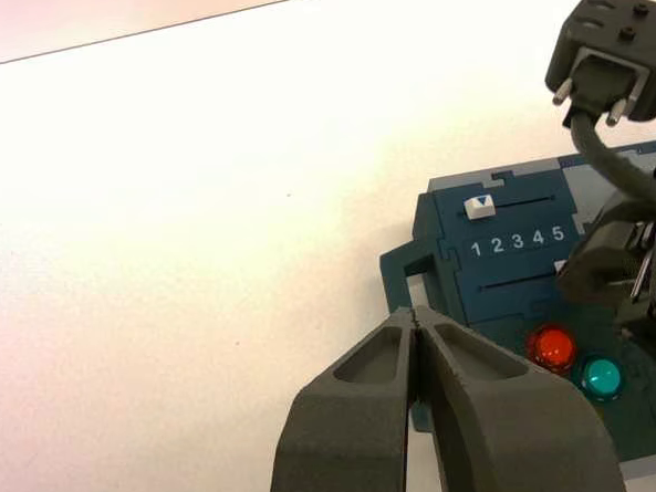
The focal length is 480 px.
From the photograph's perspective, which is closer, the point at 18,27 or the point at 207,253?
the point at 207,253

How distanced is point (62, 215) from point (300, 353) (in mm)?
255

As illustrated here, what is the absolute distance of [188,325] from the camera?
1.357 feet

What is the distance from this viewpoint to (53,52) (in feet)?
1.75

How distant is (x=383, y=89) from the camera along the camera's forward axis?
48.2 centimetres

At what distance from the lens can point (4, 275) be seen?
445mm

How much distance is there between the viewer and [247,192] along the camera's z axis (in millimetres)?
453

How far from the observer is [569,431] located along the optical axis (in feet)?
0.22

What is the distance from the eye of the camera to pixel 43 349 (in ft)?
1.37

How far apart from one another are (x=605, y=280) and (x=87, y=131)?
18.71 inches

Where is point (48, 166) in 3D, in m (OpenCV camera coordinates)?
(-0.263, -0.076, 0.482)

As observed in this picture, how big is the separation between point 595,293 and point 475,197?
0.11 metres

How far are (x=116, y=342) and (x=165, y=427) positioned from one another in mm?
82

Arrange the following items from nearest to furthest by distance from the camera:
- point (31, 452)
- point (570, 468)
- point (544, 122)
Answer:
point (570, 468)
point (31, 452)
point (544, 122)

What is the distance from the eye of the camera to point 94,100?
50.7cm

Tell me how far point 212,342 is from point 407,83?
0.31 m

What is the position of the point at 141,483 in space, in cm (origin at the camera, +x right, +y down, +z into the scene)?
(-13.8, 17.8, 37.4)

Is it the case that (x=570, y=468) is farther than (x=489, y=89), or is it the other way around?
(x=489, y=89)

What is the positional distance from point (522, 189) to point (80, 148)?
41.1cm

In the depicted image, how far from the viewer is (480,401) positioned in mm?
78

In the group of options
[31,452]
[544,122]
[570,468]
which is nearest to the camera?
[570,468]

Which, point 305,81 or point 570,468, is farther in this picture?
point 305,81

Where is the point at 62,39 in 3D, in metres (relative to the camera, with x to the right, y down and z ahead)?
(-0.270, -0.213, 0.519)
